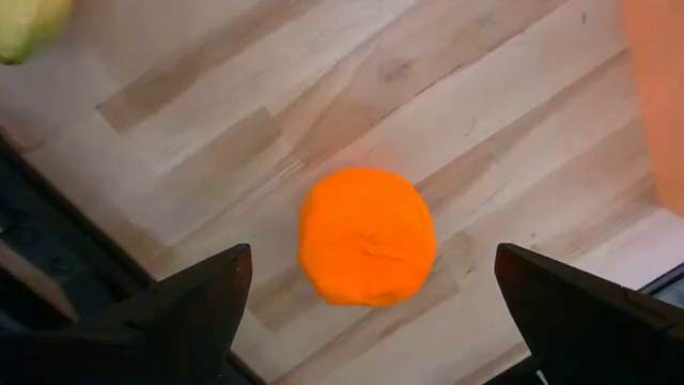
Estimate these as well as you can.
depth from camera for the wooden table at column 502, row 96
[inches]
The z-distance from the camera to the wooden table at column 502, row 96 is 7.9 inches.
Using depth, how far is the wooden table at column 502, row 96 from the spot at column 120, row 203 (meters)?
The straight-line distance between the wooden table at column 502, row 96 and the spot at column 120, row 203 is 0.223 meters.
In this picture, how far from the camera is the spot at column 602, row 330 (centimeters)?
The distance from the camera to the spot at column 602, row 330 is 6.8 centimeters.
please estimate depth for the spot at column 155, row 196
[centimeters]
From the lens, the spot at column 155, row 196 is about 18.9 centimeters away.
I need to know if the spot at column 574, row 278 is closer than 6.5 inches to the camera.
yes
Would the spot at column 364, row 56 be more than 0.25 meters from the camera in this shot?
no
